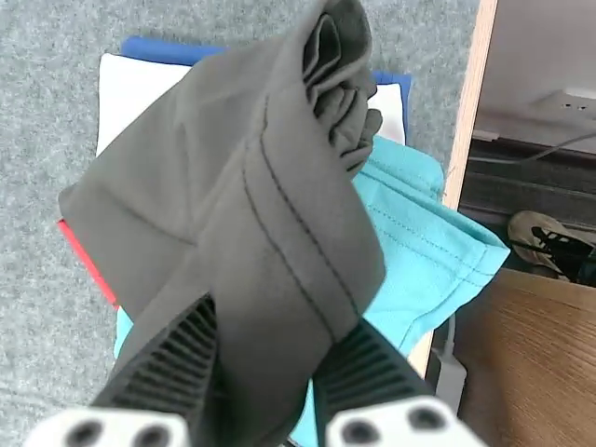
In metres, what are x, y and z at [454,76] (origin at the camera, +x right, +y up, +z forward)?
(0.100, 0.087, 0.261)

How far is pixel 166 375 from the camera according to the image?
0.289 feet

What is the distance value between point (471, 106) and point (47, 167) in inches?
10.75

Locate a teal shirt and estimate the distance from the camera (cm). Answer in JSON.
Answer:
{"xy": [419, 242], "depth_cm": 22.6}

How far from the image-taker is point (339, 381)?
89mm

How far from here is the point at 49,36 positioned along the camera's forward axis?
0.884 feet

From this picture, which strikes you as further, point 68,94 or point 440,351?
point 440,351

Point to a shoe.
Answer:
[549, 237]

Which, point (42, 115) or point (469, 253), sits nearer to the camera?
point (469, 253)

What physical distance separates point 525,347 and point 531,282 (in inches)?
2.82

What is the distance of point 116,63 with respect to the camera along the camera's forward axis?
0.840ft

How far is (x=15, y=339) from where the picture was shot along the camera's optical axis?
0.285 m

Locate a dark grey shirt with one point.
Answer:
(233, 205)

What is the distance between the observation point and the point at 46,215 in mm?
278

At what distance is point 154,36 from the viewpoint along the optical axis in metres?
0.265

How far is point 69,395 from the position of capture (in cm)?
28.5

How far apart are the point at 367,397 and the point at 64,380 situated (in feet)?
0.891

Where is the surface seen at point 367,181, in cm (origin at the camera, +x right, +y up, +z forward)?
(4.1, 2.0, 23.1)

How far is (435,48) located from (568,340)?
0.256 m
